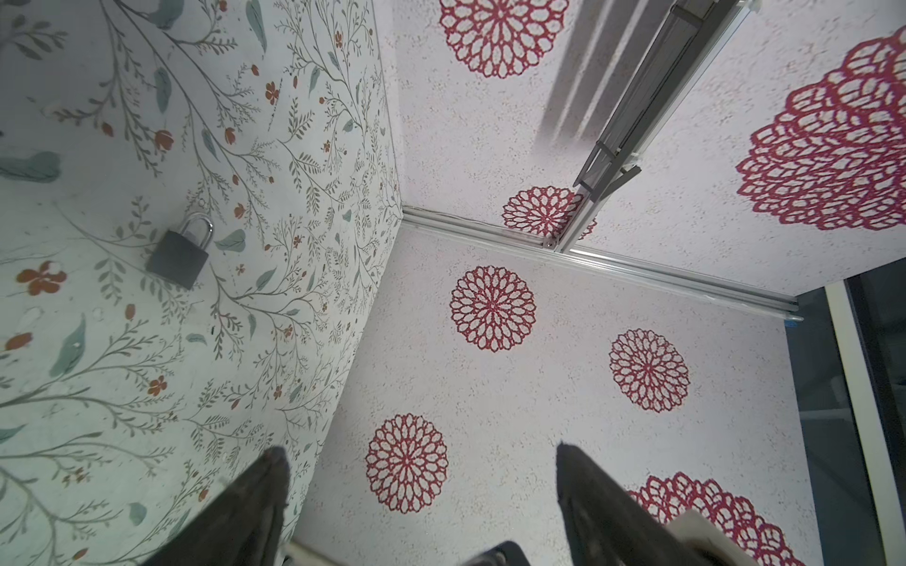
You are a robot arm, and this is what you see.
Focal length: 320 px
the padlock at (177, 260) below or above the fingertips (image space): Above.
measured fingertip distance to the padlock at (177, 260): 214 mm.
